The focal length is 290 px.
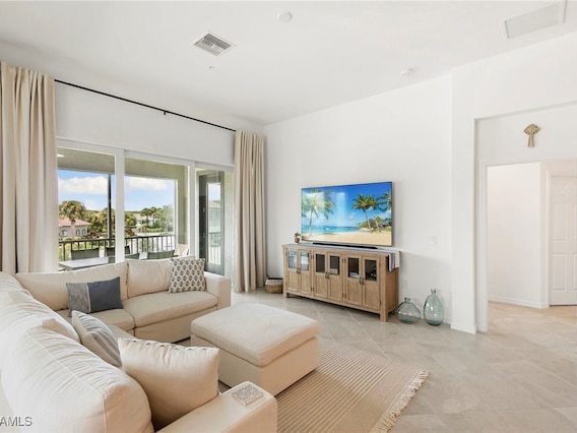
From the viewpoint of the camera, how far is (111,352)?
1.46 meters

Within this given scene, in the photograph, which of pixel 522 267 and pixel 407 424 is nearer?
pixel 407 424

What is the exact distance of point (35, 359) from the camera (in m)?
1.04

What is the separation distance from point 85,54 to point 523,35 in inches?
173

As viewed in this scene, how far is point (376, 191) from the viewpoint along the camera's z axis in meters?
4.11

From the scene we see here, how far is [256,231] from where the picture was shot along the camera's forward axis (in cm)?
541

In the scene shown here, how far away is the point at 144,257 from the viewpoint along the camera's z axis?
4189 mm

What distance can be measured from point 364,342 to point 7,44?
4748 millimetres

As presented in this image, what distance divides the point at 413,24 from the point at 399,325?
3186 millimetres

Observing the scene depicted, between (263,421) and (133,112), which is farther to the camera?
(133,112)

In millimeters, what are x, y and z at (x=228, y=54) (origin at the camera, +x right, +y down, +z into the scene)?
(-639, -1714, 3067)

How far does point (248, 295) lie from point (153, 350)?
384cm

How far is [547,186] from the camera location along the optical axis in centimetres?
424

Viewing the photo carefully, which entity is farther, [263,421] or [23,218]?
[23,218]

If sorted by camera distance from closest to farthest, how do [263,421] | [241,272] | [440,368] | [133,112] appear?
[263,421] < [440,368] < [133,112] < [241,272]

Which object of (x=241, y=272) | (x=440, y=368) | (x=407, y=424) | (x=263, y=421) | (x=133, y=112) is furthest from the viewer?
(x=241, y=272)

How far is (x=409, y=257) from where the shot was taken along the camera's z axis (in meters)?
3.93

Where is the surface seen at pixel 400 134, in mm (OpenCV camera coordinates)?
(1544, -1126, 4006)

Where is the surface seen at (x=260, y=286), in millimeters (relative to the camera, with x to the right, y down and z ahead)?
(-521, 1297, 5419)

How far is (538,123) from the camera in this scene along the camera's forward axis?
119 inches

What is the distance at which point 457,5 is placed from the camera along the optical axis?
2.35 metres

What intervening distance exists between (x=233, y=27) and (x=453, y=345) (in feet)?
12.4

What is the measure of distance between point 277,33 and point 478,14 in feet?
5.65
